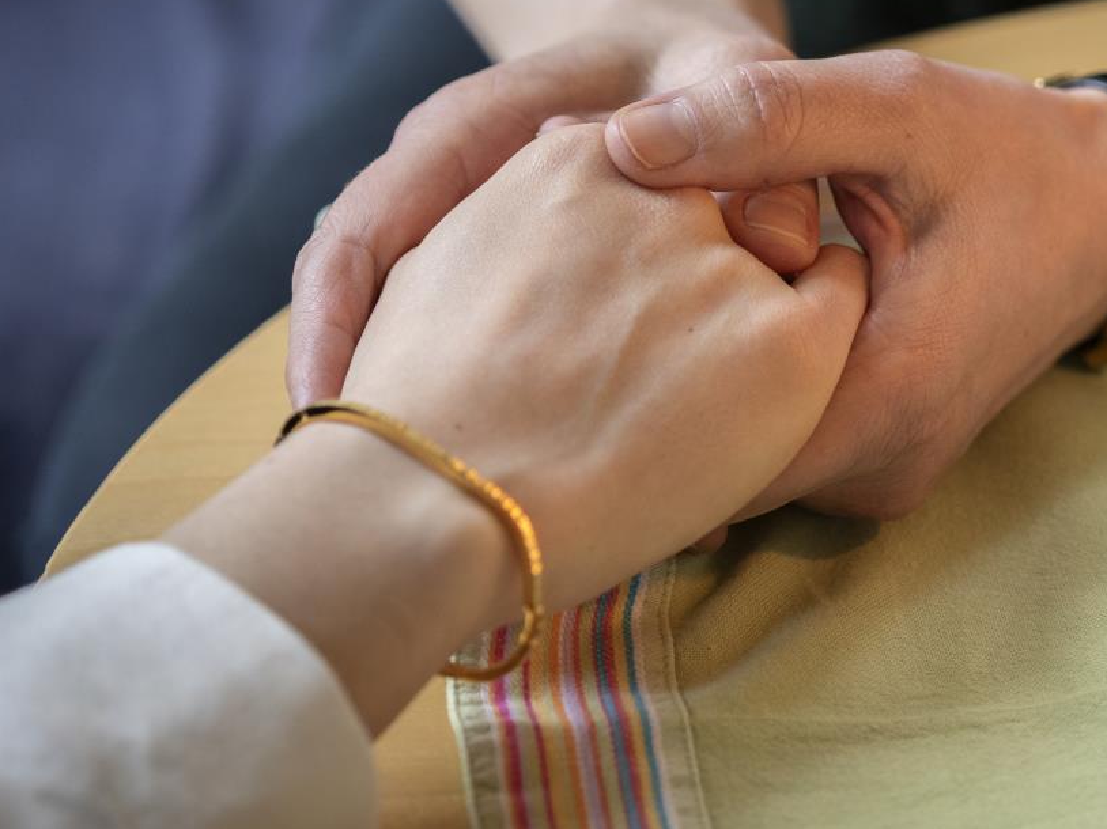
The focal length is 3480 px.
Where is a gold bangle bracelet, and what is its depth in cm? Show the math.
Position in the image: (468, 485)
Opposite edges: (354, 401), (539, 632)
Apparent size = sqrt((539 - 354)^2 + (632 - 401)^2) = 296 px
Actual size ≈ 5.6 cm
Distance = focal length * actual size / apparent size = 3480 * 5.6 / 296 = 65.8 cm
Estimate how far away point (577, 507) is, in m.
0.67
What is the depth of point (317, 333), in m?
0.71
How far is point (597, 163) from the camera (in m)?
0.72
